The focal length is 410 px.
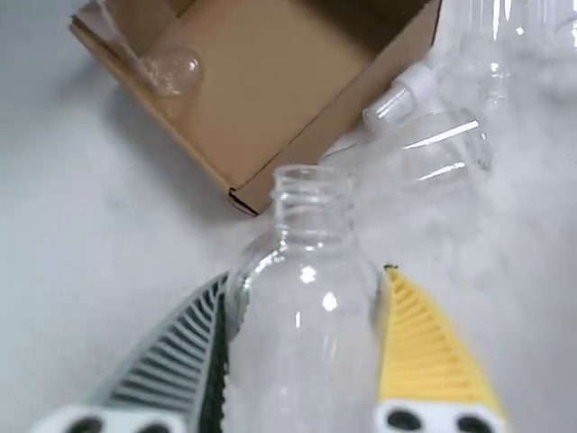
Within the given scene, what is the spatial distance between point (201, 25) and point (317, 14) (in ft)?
0.293

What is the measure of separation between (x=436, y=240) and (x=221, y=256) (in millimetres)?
129

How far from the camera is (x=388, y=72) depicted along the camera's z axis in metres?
0.239

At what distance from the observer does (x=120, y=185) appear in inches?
11.37

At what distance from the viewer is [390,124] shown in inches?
9.70

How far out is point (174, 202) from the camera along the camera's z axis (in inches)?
10.75

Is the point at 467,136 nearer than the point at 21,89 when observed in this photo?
Yes

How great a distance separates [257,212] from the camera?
251 millimetres

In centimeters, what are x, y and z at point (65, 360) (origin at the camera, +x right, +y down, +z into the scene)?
(-14.8, 9.3, 26.8)

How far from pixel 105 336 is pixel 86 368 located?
0.024 metres

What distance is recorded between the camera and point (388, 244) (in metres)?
0.232

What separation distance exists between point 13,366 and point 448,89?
1.112ft

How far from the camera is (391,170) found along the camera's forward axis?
0.242 meters

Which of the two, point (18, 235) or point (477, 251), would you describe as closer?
point (477, 251)

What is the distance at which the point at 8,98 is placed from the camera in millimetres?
339

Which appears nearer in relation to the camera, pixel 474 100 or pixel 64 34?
pixel 474 100

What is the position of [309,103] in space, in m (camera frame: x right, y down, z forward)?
(0.013, -0.078, 0.277)
